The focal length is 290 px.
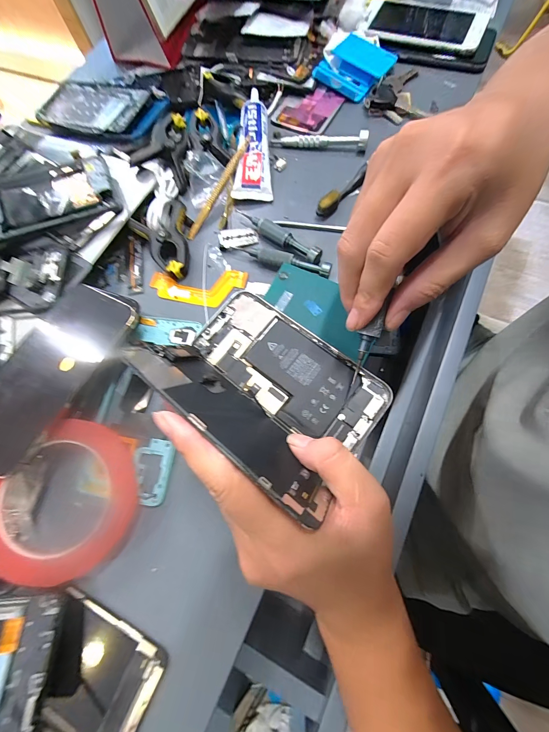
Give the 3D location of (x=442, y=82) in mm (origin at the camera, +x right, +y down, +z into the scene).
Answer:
(211, -355, 361)

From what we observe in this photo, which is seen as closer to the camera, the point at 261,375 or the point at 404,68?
the point at 261,375

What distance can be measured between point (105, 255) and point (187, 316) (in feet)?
0.39

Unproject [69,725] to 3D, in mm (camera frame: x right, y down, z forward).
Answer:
(-137, 240, 192)

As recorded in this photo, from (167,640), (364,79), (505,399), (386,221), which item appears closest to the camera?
(386,221)

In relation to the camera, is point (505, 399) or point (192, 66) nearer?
point (505, 399)

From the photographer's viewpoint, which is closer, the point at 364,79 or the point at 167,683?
the point at 167,683

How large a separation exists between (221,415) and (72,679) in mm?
241

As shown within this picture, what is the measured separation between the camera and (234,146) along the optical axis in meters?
0.33

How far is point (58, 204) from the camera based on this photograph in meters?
0.30

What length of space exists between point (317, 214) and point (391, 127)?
0.16 meters

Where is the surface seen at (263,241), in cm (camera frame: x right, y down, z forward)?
(-1.2, -13.2, 30.4)

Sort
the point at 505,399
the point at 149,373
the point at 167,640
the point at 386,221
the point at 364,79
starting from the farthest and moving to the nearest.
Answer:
1. the point at 364,79
2. the point at 505,399
3. the point at 167,640
4. the point at 149,373
5. the point at 386,221

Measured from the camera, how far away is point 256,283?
291 mm

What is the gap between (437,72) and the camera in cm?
36.3

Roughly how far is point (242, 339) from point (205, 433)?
10.6cm

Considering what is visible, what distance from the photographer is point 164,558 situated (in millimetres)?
220

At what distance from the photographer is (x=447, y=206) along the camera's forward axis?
0.14 metres

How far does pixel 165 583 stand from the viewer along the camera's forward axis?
21.4 cm

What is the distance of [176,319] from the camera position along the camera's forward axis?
0.28 m

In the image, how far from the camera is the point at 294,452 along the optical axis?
189mm

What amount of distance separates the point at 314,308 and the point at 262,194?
0.521 feet

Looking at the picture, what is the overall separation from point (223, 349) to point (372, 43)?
0.46m
